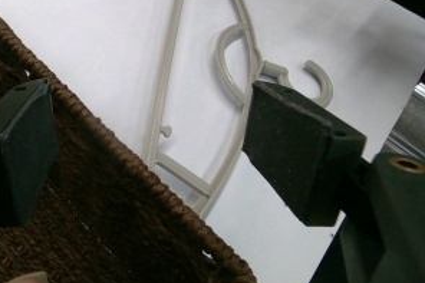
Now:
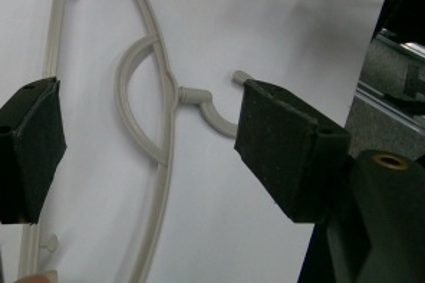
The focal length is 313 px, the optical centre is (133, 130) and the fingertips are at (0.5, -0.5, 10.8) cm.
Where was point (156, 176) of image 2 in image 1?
[241, 115]
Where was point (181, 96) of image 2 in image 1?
[264, 67]
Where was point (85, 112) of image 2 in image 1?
[189, 65]
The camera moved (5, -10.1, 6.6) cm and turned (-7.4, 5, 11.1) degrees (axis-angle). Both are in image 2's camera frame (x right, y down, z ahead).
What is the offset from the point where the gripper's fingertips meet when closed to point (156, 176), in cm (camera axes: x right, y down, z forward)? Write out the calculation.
Same point in image 1: (241, 115)
Lens distortion: small
Corrected for the turn = (241, 115) rotated by (7.4, -5, -11.1) degrees = (204, 57)
Disparity in y = 57 - 176 = -119 px
Pixels from centre = 57 - 130 = -73 px
Depth = (focal length * move down - pixels from centre * move ahead) / disparity = (313 * (-10.1) - (-73) * 6.6) / (-119) = (-3161.3 - (-481.8)) / (-119) = -2679.5 / (-119) = 22.5 cm
Right of the camera = (x - centre x) * depth / focal length = (156 - 133) * 22.5 / 313 = 1.7 cm
Down from the camera = (y - centre y) * depth / focal length = (176 - 130) * 22.5 / 313 = 3.3 cm
Offset = (right, down, depth) - fingertips = (1.7, 3.3, 22.5) - (0.5, -0.5, 10.8) = (1.2, 3.8, 11.7) cm
Between the fingers? no
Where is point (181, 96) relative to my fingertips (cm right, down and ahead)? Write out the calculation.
Same point in image 1: (264, 67)
Lens distortion: small
Corrected for the turn = (264, 67) rotated by (7.4, -5, -11.1) degrees = (219, 4)
Disparity in y = 4 - 96 = -92 px
Pixels from centre = 4 - 130 = -126 px
Depth = (focal length * move down - pixels from centre * move ahead) / disparity = (313 * (-10.1) - (-126) * 6.6) / (-92) = (-3161.3 - (-831.6)) / (-92) = -2329.7 / (-92) = 25.3 cm
Right of the camera = (x - centre x) * depth / focal length = (181 - 133) * 25.3 / 313 = 3.9 cm
Down from the camera = (y - centre y) * depth / focal length = (96 - 130) * 25.3 / 313 = -2.7 cm
Offset = (right, down, depth) - fingertips = (3.9, -2.7, 25.3) - (0.5, -0.5, 10.8) = (3.4, -2.2, 14.5) cm
Between the fingers? no
